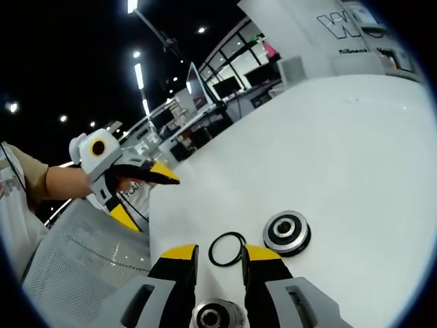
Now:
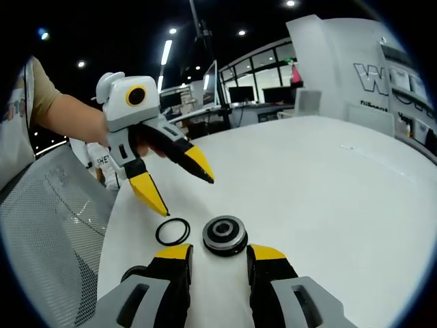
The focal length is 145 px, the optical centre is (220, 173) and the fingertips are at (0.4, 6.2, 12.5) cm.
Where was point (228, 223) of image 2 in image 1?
[288, 220]
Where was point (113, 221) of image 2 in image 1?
[153, 253]
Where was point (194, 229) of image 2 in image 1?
[250, 239]
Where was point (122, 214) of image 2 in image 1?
[158, 243]
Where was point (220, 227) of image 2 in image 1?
[280, 227]
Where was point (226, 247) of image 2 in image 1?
[292, 247]
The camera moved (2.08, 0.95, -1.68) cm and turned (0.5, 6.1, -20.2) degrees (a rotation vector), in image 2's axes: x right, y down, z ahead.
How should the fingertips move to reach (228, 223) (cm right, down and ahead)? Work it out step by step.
Match in image 1: (288, 220)
Lens distortion: too large to triangulate
Estimated depth: about 13.7 cm
Right of the camera: about 0.8 cm
Down from the camera: about 4.9 cm
Offset = (right, down, depth) - fingertips = (0.8, 4.9, 13.7) - (0.4, 6.2, 12.5) = (0.4, -1.3, 1.2) cm
Would closing now pinch that exact spot? maybe
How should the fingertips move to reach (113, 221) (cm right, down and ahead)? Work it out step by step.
Match in image 1: (153, 253)
Lens distortion: too large to triangulate
Estimated depth: about 18.8 cm
Right of the camera: about -18.3 cm
Down from the camera: about 8.2 cm
Offset = (right, down, depth) - fingertips = (-18.3, 8.2, 18.8) - (0.4, 6.2, 12.5) = (-18.7, 2.0, 6.3) cm
Would closing now pinch that exact spot? no
